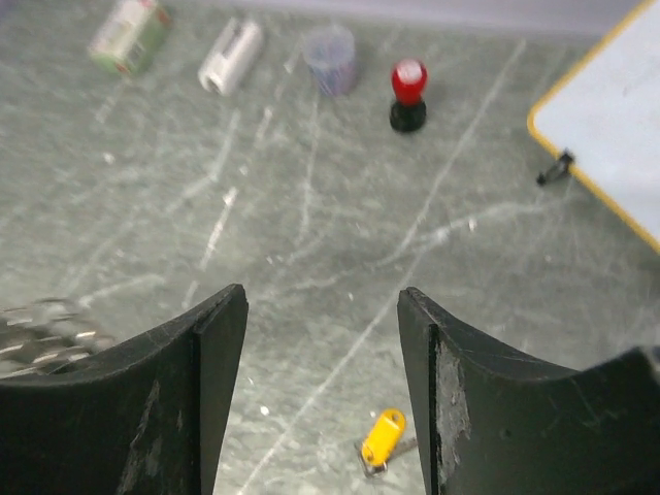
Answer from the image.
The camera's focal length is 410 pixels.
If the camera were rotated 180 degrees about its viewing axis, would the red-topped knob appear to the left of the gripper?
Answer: Yes.
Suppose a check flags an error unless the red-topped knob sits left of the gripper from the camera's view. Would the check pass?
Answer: No.
